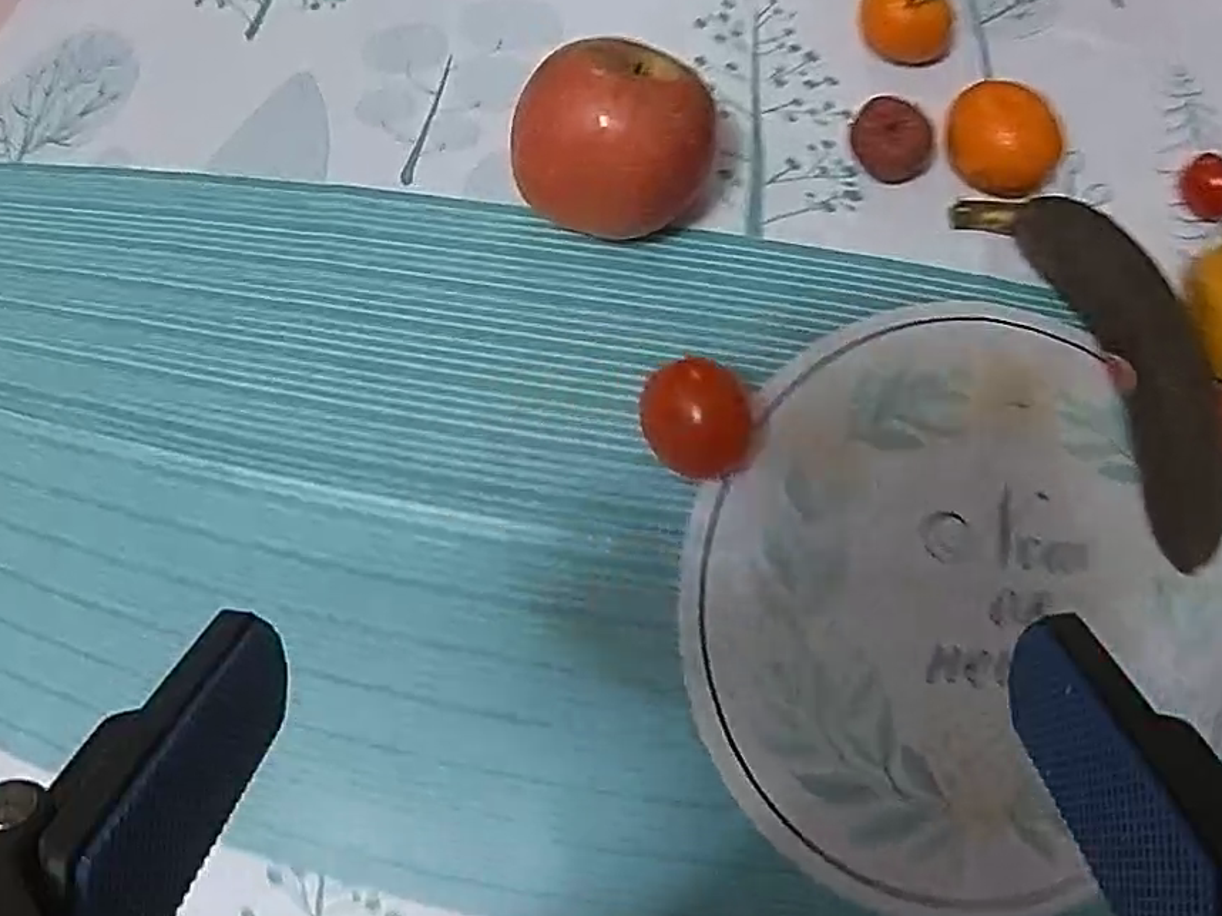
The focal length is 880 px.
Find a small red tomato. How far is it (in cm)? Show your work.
Position in the image: (694, 402)
Edge pixels: (677, 359), (716, 478)
Apparent span = √((716 - 677)² + (478 - 359)²) = 125 px
Real span ≈ 3.6 cm
Depth = focal length × real span / apparent span = 880 × 3.6 / 125 = 25.3 cm
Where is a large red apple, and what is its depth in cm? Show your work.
Position in the image: (614, 126)
Edge pixels: (514, 112), (712, 165)
Apparent span = √((712 - 514)² + (165 - 112)²) = 205 px
Real span ≈ 6.5 cm
Depth = focal length × real span / apparent span = 880 × 6.5 / 205 = 27.9 cm
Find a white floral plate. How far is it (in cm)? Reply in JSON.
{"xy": [939, 486], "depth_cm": 26.5}
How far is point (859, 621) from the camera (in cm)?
24.8
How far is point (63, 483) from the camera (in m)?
0.258
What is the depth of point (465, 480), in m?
0.264
